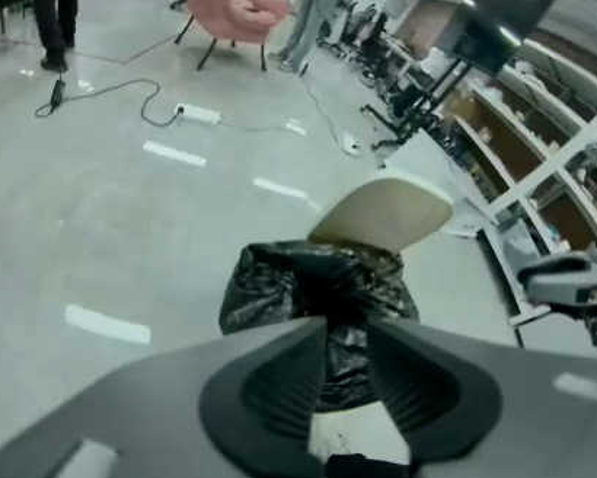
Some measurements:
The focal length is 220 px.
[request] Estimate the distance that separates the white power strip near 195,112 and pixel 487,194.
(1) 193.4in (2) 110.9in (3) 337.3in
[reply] 2
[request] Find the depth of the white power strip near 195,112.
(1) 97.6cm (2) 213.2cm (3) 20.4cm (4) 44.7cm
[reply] 1
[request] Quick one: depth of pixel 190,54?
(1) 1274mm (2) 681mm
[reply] 1
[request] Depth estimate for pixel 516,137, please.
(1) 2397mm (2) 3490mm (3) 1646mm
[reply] 3
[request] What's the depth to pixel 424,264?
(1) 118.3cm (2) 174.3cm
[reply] 1
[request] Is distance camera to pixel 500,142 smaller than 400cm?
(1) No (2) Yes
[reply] 2
